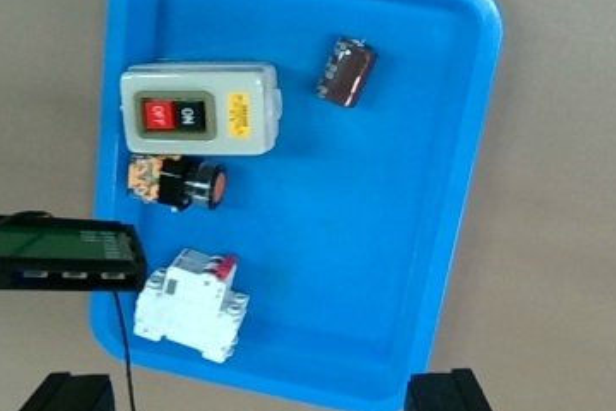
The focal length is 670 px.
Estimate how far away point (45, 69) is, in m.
0.502
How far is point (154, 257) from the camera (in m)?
0.532
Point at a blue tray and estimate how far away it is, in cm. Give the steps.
Location: (337, 221)
Endpoints: (100, 142), (463, 203)
Size in the image = √((463 − 100)² + (203 − 142)²) = 368 px
Actual size ≈ 26.1 cm
Depth = focal length × actual size / size in the image = 670 × 26.1 / 368 = 47.5 cm
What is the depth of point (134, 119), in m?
0.445
